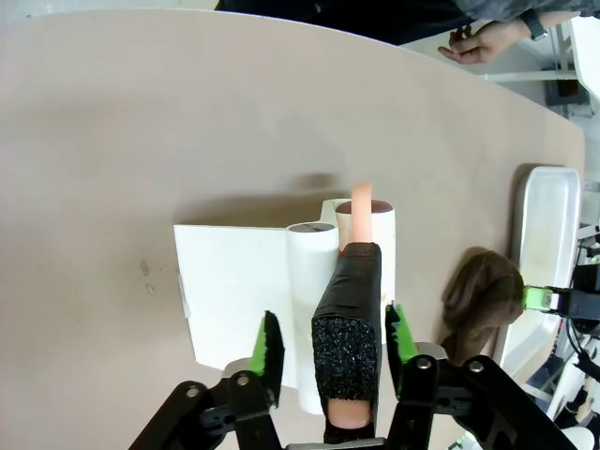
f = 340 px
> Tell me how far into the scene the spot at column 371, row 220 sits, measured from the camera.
Seen from the camera, the spot at column 371, row 220 lies at a depth of 175 mm.
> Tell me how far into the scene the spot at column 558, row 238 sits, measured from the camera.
Seen from the camera, the spot at column 558, row 238 lies at a depth of 551 mm.
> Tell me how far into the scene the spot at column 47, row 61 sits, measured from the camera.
Seen from the camera, the spot at column 47, row 61 lies at a depth of 140 mm.
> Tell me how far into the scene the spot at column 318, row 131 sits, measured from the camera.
Seen from the camera, the spot at column 318, row 131 lies at a depth of 243 mm.
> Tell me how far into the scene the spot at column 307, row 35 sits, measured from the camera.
Seen from the camera, the spot at column 307, row 35 lies at a depth of 221 mm.
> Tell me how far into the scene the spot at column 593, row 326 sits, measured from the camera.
Seen from the camera, the spot at column 593, row 326 lies at a depth of 280 mm.
